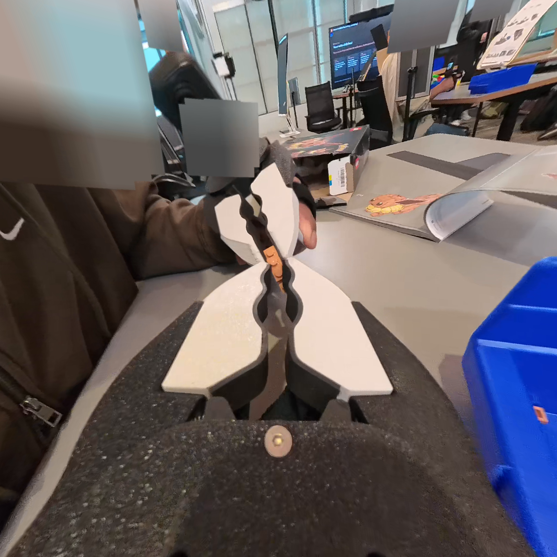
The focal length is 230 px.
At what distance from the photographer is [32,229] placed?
0.212 meters

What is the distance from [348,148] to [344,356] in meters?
0.500

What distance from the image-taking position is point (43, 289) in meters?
0.211

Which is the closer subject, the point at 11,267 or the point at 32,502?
the point at 32,502

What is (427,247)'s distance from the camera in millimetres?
288

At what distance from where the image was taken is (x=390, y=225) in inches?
13.21

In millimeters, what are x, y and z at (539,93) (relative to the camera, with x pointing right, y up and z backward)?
(1917, 1357, -1717)

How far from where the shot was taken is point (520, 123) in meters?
3.288

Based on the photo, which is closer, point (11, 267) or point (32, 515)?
point (32, 515)

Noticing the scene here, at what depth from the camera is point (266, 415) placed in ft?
0.569

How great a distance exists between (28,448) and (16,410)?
0.032m

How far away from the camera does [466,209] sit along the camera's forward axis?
0.309 meters

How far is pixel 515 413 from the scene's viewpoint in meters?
0.103

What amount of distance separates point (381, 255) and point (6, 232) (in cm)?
37.0

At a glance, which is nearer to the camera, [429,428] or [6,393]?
[429,428]

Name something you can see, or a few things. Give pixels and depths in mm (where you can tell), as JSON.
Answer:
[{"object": "open booklet", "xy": [452, 217], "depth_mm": 300}, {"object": "cardboard box", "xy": [334, 156]}, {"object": "thin orange studded plate", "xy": [275, 267]}]

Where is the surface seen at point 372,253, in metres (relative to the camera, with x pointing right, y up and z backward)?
(0.122, 0.033, -0.303)
